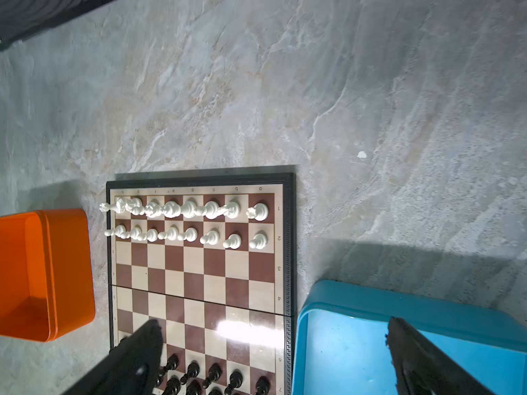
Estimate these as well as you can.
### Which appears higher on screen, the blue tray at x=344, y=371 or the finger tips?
the finger tips

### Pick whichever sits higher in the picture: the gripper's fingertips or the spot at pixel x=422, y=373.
the gripper's fingertips

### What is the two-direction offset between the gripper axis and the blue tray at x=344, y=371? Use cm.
7.6 centimetres right, then 17.2 centimetres down

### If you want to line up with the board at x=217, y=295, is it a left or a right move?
left

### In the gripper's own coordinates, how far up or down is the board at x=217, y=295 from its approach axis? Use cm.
13.5 centimetres down

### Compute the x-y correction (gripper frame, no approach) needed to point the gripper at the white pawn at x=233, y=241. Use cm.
4.3 centimetres left, then 7.0 centimetres down

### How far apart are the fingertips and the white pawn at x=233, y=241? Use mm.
175 millimetres

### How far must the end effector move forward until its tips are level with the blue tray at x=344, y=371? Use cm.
7.8 centimetres

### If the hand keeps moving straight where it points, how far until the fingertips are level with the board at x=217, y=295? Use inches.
5.5 inches

